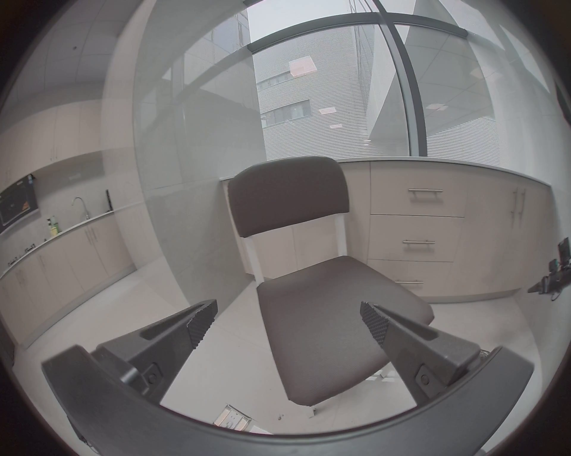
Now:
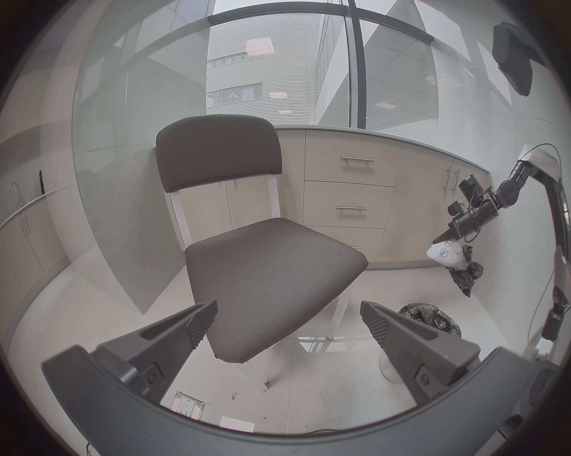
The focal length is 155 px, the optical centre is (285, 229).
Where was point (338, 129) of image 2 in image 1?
[403, 159]
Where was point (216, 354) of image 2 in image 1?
[290, 398]
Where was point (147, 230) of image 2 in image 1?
[215, 256]
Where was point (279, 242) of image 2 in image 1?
[349, 289]
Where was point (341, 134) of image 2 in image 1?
[407, 164]
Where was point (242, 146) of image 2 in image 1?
[311, 190]
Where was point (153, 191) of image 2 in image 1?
[221, 219]
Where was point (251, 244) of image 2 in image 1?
[321, 289]
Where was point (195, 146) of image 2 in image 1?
[267, 194]
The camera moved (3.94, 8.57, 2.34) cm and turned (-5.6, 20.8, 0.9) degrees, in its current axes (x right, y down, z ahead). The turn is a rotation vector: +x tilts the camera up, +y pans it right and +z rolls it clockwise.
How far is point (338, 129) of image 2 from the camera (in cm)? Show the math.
Same point in image 1: (403, 159)
Lens distortion: too large to triangulate
Depth ≈ 55.1 cm
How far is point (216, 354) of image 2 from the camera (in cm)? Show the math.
Same point in image 1: (290, 398)
Lens distortion: too large to triangulate
Depth ≈ 16.3 cm
